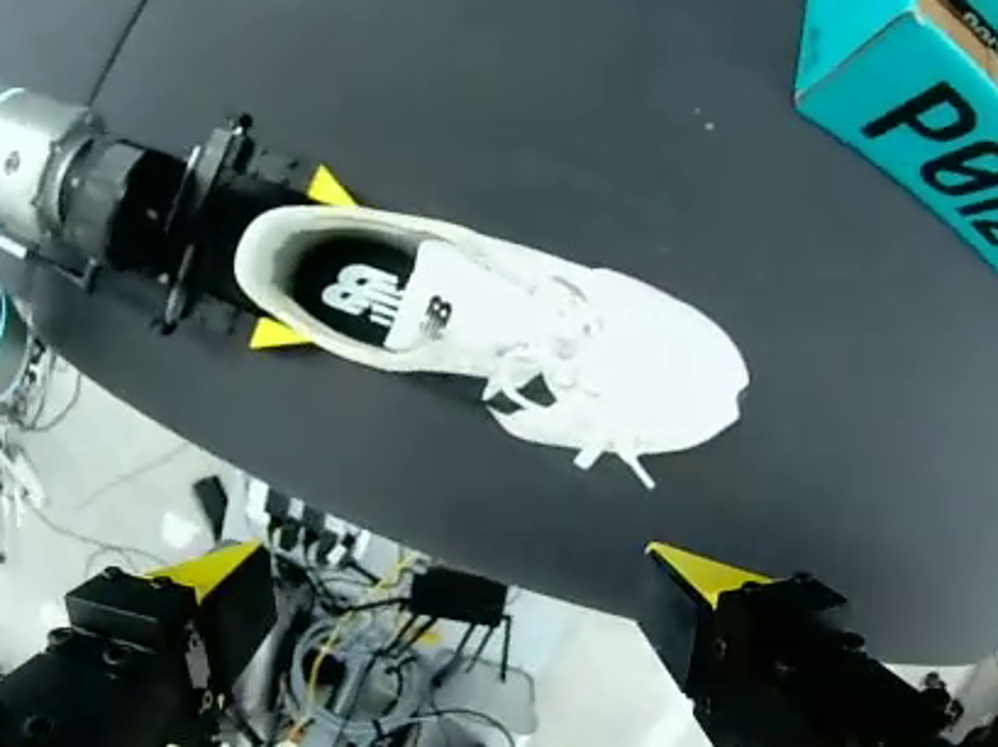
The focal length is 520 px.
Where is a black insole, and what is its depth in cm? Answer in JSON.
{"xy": [350, 277], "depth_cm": 29.6}
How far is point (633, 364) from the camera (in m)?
0.249
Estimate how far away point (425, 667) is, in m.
0.984
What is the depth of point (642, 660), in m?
1.133
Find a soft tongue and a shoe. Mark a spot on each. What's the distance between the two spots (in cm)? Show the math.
Soft tongue: at (491, 318), depth ≈ 22.2 cm
Shoe: at (594, 362), depth ≈ 24.4 cm
Gap across the image ≈ 5.4 cm
Depth gap = 24.4 − 22.2 = 2.2 cm
Distance = √(gap across the image² + depth gap²) = √(5.4² + 2.2²) = 5.8 cm
